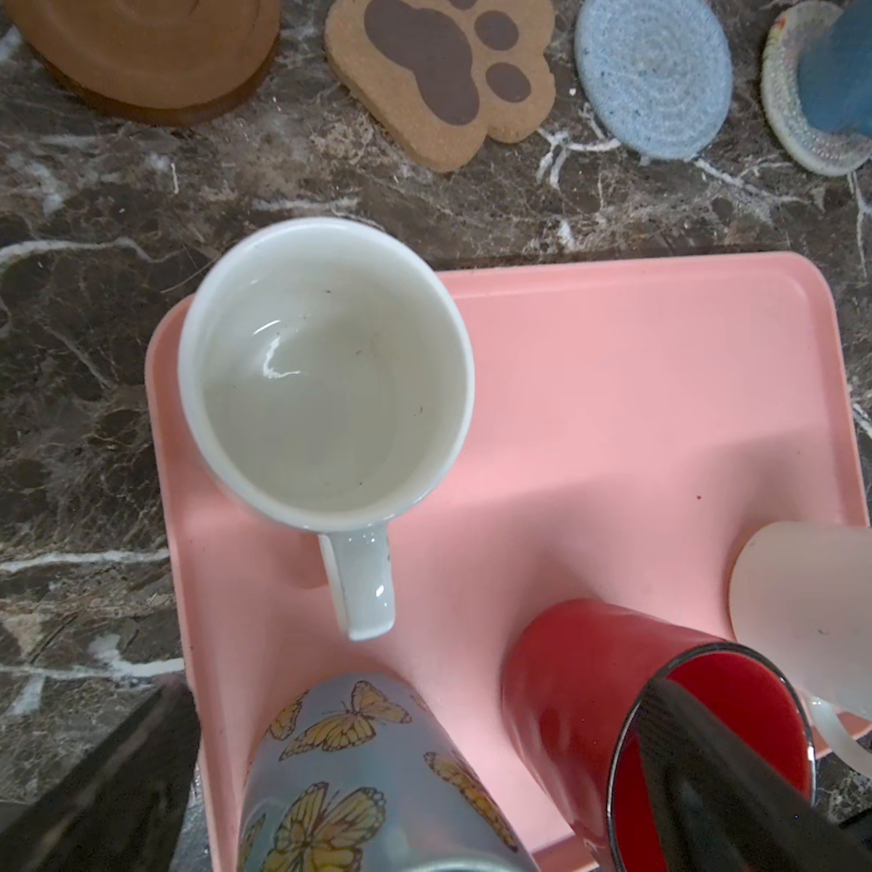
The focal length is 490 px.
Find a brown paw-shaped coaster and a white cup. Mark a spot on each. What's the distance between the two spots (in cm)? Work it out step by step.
Brown paw-shaped coaster: at (441, 65), depth ≈ 24.2 cm
White cup: at (325, 352), depth ≈ 21.9 cm
Offset across the image ≈ 14.7 cm
Depth offset = 24.2 − 21.9 = 2.3 cm
Total distance = √(offset across the image² + depth offset²) = √(14.7² + 2.3²) = 14.9 cm
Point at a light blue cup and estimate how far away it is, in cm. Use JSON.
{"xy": [363, 791], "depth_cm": 13.2}
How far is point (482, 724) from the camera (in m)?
0.23
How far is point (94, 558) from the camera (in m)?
0.19
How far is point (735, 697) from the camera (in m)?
0.20
